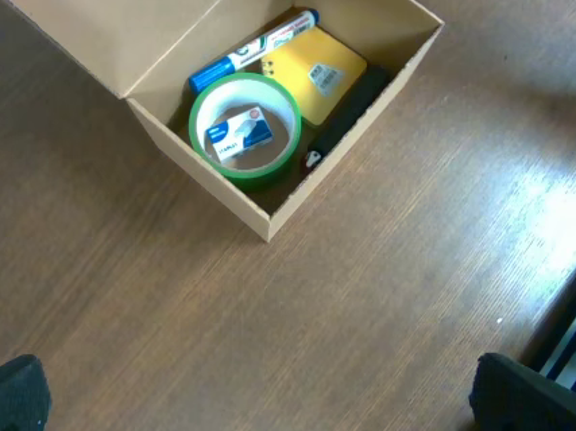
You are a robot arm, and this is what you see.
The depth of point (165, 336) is 36.5cm.
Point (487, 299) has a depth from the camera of 38.3cm.
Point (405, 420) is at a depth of 36.1cm.
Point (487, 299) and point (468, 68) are 21.5cm apart.
